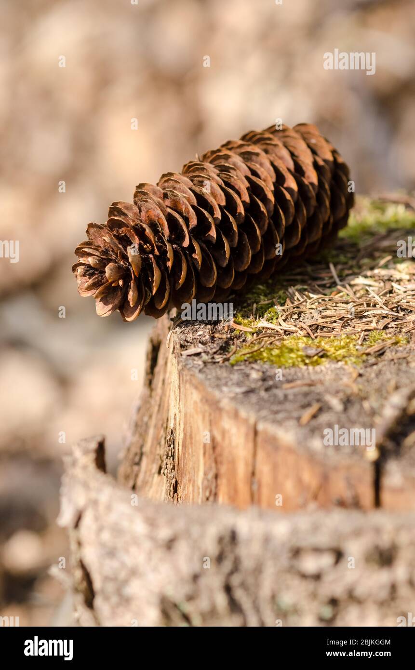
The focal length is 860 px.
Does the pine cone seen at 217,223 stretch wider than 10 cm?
no
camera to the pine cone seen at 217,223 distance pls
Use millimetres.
304
